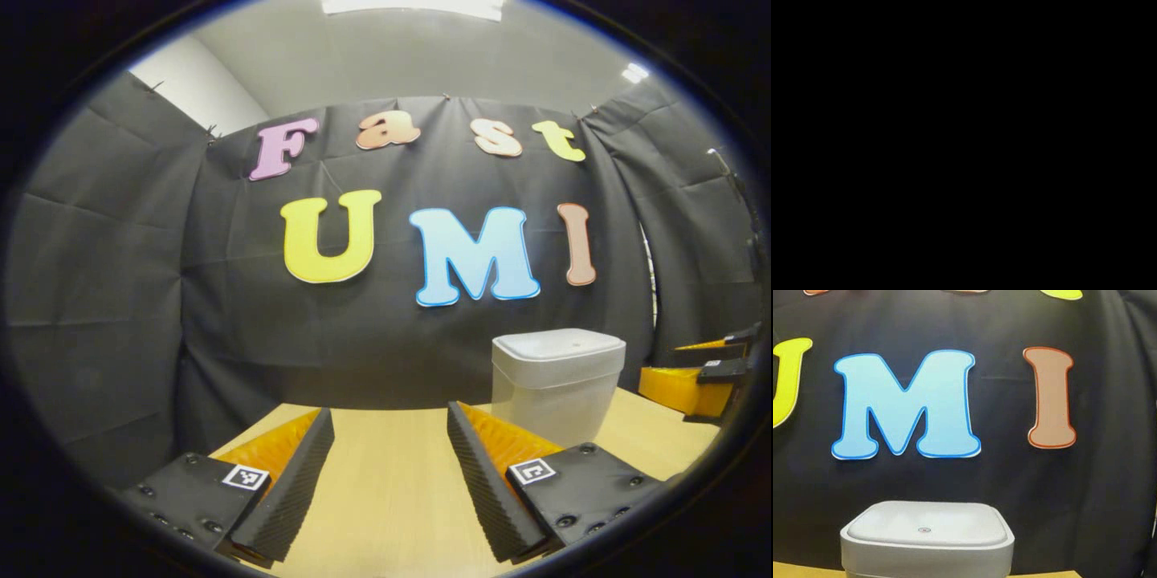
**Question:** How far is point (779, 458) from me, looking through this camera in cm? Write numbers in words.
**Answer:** Sixty centimetres.

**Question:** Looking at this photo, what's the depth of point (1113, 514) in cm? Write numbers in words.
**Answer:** Seventy-two centimetres.

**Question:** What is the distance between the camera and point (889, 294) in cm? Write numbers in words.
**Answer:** Seventy centimetres.

